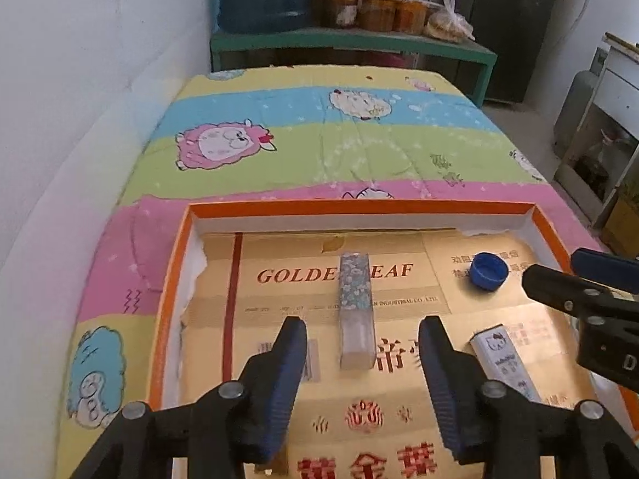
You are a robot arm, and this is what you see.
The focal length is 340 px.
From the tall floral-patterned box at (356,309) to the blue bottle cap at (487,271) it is 11.4 cm.
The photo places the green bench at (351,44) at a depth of 77.3 cm.
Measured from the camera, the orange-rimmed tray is 20.1 cm away.
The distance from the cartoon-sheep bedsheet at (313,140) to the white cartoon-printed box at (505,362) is 30.1 cm.
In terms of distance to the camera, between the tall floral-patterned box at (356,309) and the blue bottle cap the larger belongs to the blue bottle cap.
